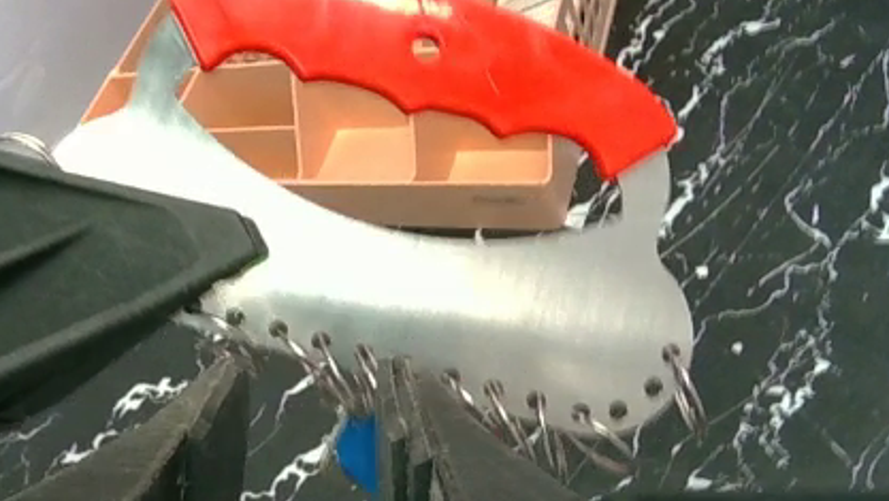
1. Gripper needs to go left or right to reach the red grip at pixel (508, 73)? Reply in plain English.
Right.
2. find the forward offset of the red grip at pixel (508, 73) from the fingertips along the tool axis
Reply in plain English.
Roughly 0.070 meters.
